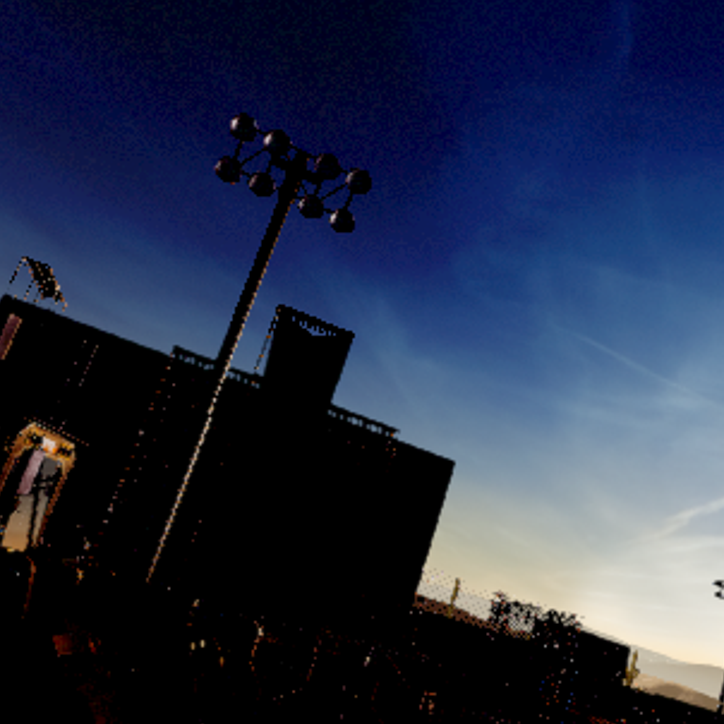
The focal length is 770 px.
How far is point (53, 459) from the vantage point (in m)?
10.8

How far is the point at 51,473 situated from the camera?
36.7 feet

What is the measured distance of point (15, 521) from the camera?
122ft

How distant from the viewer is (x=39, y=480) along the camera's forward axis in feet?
124

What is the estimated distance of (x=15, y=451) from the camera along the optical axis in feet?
32.2

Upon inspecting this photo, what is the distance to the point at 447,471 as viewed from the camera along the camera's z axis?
4248cm

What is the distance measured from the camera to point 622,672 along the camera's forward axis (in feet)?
160
